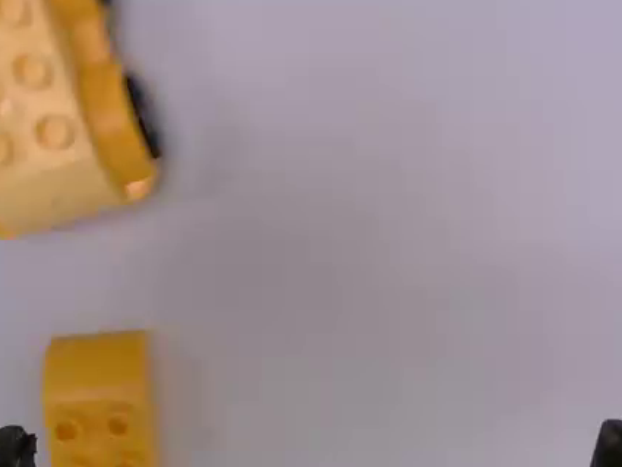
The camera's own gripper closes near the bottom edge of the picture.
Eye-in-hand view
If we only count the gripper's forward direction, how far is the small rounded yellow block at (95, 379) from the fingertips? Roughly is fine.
6 centimeters
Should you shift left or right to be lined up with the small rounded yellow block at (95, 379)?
left
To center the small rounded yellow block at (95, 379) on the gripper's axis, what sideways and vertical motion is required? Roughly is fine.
left by 6 centimeters, down by 4 centimeters
